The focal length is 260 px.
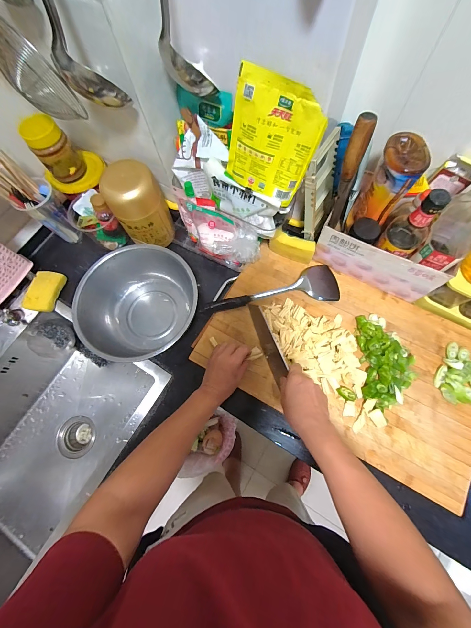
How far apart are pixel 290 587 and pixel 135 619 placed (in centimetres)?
12.1

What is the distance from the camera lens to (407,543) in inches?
10.76

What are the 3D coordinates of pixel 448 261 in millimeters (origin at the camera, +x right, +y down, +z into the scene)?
(365, -91, 444)

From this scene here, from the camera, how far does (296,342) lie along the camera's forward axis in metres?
0.526

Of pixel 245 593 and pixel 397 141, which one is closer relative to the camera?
pixel 245 593

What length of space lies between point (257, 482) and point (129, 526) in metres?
0.961

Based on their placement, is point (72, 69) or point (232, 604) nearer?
point (232, 604)

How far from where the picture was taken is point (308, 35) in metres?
0.330

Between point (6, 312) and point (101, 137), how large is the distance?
42.8 centimetres

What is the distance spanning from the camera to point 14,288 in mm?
594

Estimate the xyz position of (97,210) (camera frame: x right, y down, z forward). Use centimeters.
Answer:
(-29.9, -22.5, 56.1)

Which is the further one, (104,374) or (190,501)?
(104,374)

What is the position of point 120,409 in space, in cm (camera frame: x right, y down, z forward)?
(-32.5, 27.1, 73.2)

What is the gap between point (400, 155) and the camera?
1.398 feet

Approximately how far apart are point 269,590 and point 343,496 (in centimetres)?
15.1

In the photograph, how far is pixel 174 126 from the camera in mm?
512

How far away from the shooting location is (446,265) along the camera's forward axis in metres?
0.459

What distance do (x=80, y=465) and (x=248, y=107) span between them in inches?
34.80

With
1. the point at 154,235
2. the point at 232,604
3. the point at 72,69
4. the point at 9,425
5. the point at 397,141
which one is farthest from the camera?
the point at 9,425

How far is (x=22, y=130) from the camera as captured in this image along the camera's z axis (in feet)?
1.583

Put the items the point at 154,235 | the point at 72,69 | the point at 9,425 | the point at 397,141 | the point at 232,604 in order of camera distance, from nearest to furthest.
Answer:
the point at 232,604 < the point at 72,69 < the point at 397,141 < the point at 154,235 < the point at 9,425

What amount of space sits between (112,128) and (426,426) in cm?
85.4

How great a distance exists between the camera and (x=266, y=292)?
583mm
